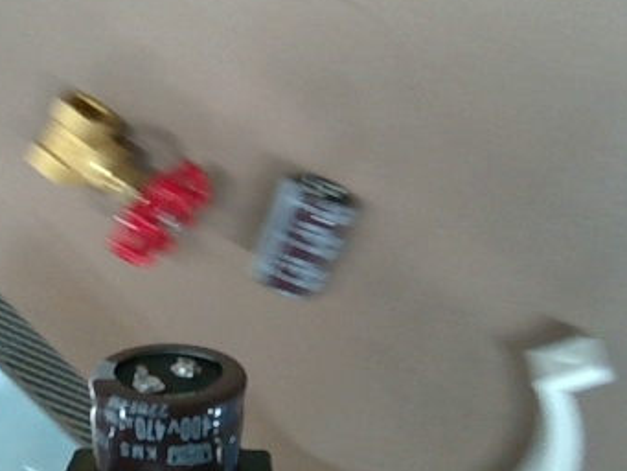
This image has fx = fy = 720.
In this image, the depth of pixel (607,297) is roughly 0.327 m.
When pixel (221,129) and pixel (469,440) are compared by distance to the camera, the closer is pixel (221,129).
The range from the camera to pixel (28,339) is 0.347 m.
